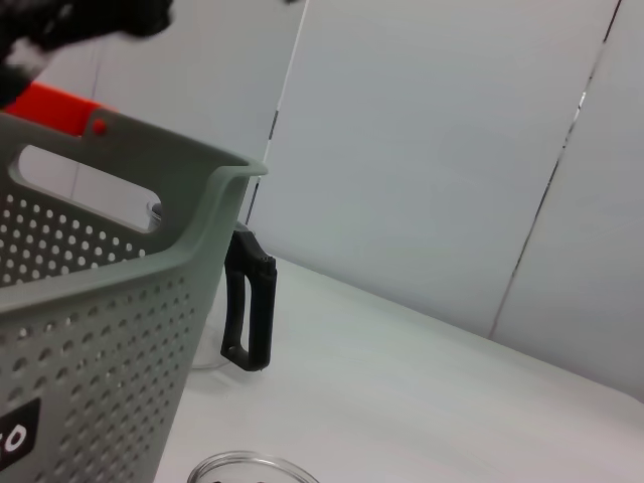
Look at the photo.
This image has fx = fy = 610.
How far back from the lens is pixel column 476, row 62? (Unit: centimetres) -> 83.0 cm
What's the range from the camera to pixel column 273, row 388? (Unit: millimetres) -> 509 mm
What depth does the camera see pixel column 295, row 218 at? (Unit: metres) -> 0.929 m
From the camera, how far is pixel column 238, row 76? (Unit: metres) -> 0.782 m
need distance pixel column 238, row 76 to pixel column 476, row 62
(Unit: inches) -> 12.5 in
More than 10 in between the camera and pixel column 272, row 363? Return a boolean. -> True
